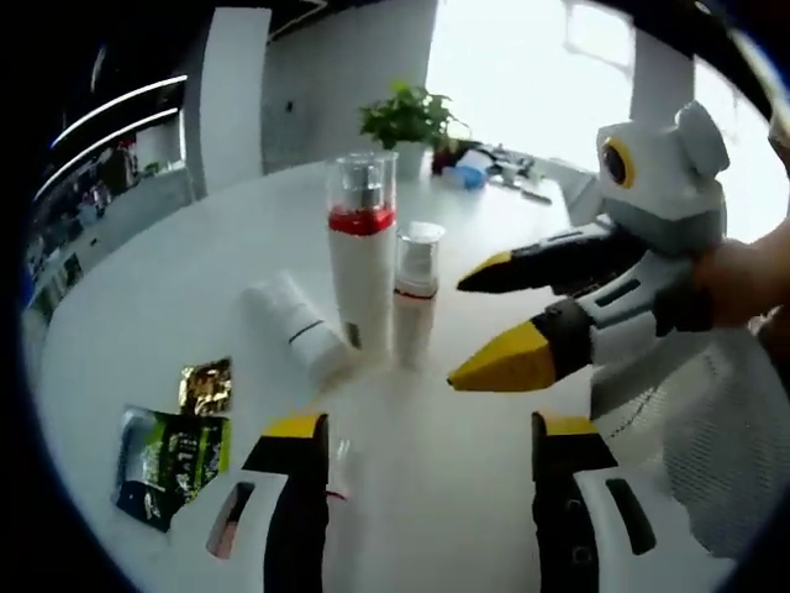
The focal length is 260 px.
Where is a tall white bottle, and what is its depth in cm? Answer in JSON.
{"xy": [362, 247], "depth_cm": 15.7}
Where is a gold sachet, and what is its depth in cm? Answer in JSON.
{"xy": [204, 386], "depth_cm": 17.1}
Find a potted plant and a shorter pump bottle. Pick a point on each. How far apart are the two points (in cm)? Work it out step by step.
Potted plant: at (407, 117), depth ≈ 70.4 cm
Shorter pump bottle: at (417, 290), depth ≈ 16.7 cm
Difference in the image plane ≈ 60.3 cm
Depth difference = 70.4 - 16.7 = 53.7 cm
Distance = √(difference in the image plane² + depth difference²) = √(60.3² + 53.7²) = 80.7 cm
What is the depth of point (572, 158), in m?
1.61
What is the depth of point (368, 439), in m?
0.17
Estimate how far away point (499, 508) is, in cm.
13.2
